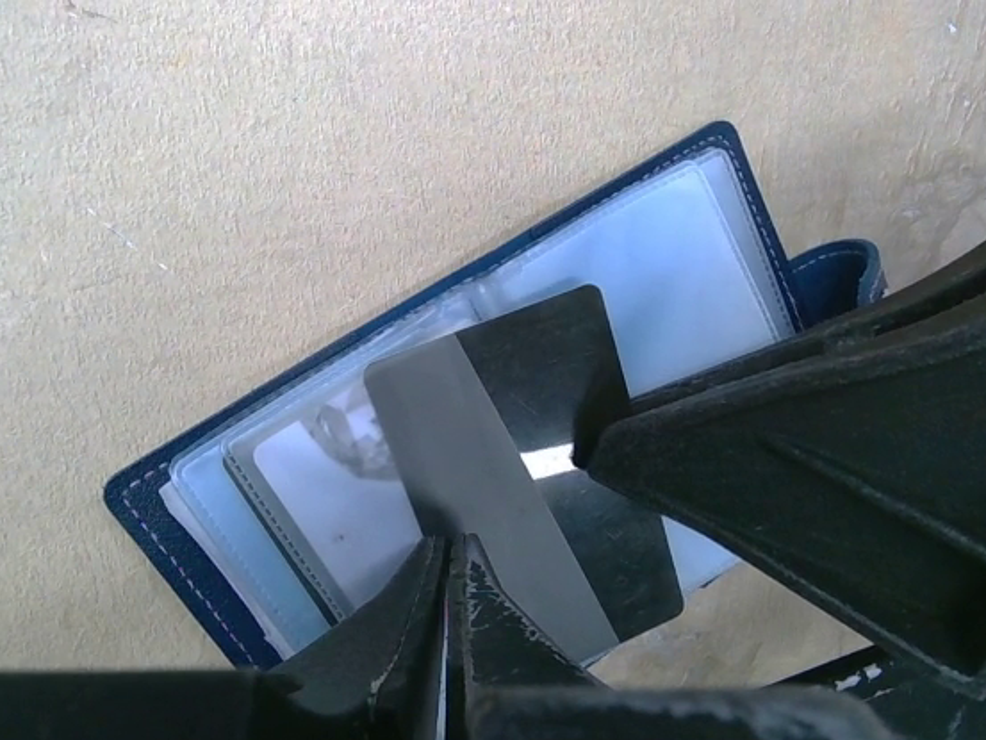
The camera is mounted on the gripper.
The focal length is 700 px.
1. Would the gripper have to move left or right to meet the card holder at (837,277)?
right
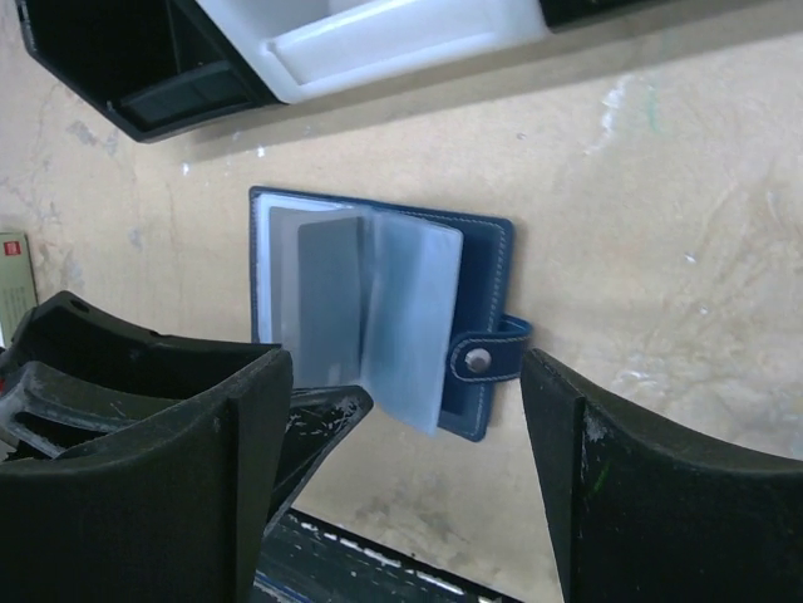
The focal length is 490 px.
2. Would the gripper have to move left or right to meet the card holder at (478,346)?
right
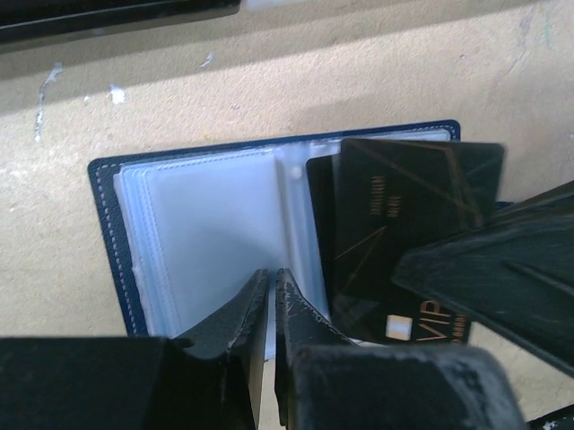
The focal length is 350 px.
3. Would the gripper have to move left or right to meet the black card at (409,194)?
right
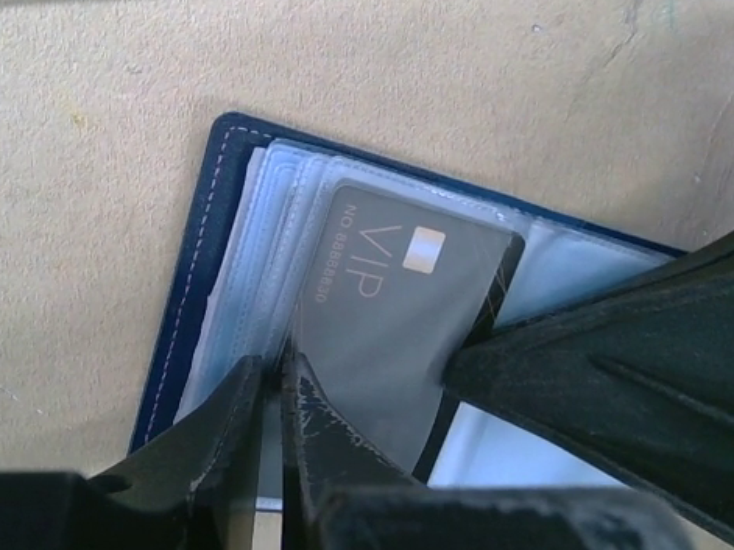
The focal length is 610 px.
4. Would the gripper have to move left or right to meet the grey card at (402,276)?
right
